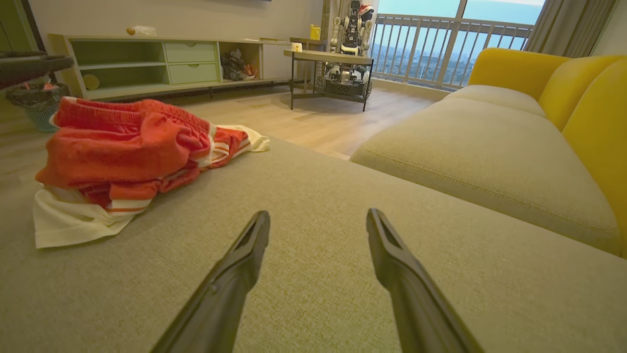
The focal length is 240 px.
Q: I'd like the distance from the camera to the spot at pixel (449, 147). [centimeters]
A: 58.1 cm.
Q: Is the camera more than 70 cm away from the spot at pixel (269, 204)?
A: Nope.
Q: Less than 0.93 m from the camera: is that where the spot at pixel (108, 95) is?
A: Nope.
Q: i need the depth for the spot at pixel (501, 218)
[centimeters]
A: 31.3 cm.
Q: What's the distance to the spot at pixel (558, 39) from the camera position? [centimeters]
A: 241.0 cm.
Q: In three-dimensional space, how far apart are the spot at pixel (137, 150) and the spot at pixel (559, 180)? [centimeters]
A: 75.2 cm.
